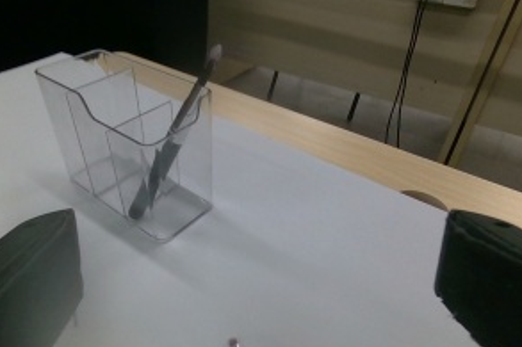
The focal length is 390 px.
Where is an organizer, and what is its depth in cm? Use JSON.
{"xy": [113, 96], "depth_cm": 29.5}
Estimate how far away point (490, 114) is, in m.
1.232
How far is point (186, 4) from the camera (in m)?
1.198
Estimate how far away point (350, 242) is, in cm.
28.4
